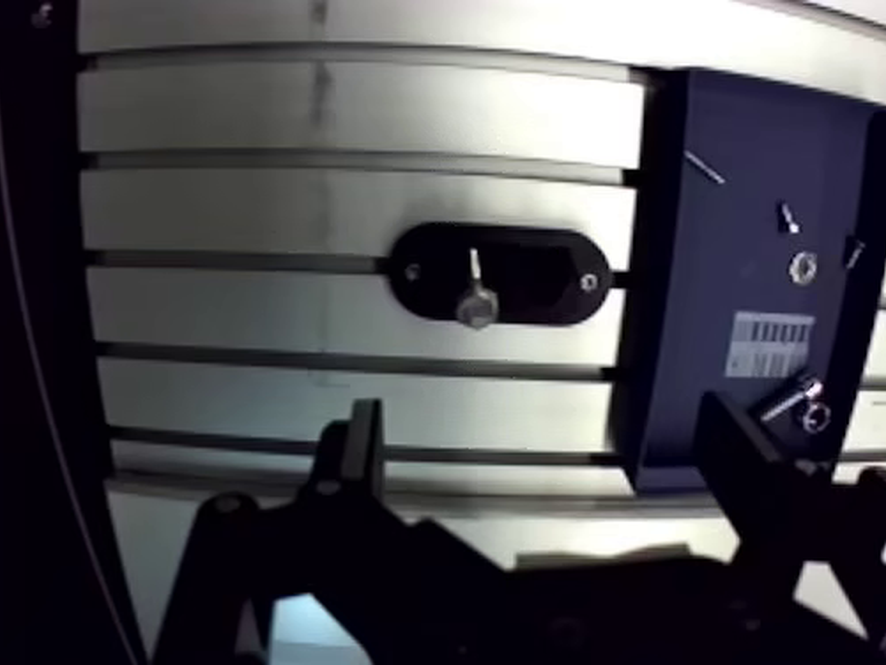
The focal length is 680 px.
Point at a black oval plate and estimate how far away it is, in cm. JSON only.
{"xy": [536, 275], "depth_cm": 30.7}
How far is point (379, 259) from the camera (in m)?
0.322
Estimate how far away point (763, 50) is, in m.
0.280
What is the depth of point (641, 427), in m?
0.319
